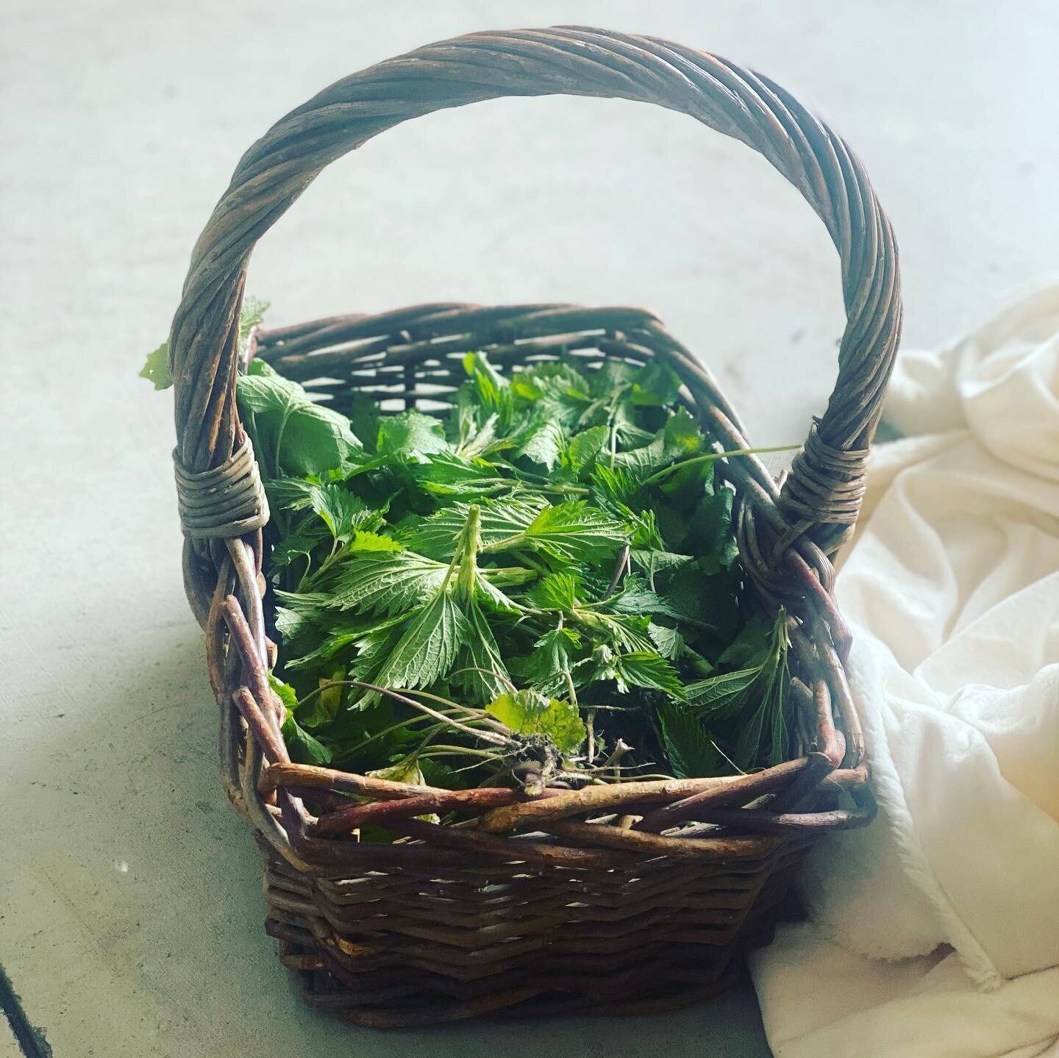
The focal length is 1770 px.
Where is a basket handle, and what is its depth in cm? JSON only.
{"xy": [551, 74], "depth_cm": 59.1}
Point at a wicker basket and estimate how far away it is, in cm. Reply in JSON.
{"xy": [548, 851], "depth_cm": 59.8}
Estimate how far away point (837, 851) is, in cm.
69.3
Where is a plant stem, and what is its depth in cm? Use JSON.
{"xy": [712, 457], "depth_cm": 73.4}
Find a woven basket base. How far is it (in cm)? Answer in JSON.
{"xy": [523, 940], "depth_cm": 65.0}
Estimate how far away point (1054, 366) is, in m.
0.852
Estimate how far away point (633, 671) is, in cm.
66.3
